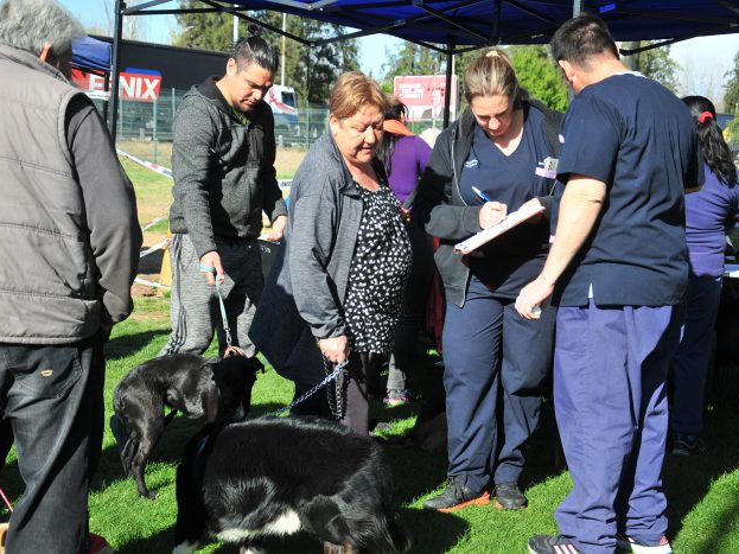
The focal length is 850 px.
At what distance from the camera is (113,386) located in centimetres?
618

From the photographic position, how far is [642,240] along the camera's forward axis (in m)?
3.12

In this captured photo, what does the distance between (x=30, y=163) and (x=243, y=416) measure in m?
2.01

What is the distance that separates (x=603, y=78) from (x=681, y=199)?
0.55m

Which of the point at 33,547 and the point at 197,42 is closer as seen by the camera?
the point at 33,547

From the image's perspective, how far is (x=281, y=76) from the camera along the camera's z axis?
53.2 m

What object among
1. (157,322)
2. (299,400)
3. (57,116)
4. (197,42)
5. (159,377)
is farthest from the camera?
(197,42)

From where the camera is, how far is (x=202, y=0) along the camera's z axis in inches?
292

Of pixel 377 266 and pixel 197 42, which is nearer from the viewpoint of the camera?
pixel 377 266

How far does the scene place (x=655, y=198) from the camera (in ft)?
10.2

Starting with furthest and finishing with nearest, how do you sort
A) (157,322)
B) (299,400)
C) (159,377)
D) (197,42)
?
(197,42)
(157,322)
(159,377)
(299,400)

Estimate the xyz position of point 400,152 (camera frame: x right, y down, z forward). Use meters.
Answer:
(0.22, -0.87, 5.94)

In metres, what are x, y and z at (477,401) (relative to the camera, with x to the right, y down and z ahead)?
(0.51, 0.59, 4.01)

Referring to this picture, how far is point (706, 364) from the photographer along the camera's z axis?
16.6 ft

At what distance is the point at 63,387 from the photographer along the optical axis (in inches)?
99.1

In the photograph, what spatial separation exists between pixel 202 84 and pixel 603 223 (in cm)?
224

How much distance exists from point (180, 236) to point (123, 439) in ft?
3.63

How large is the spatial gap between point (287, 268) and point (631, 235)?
141 centimetres

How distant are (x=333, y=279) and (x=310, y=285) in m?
0.15

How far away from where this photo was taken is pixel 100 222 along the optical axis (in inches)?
96.6

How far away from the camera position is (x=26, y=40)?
2.45 m

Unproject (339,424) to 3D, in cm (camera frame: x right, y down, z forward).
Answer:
(-12, 58, 334)

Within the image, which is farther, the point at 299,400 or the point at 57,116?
the point at 299,400
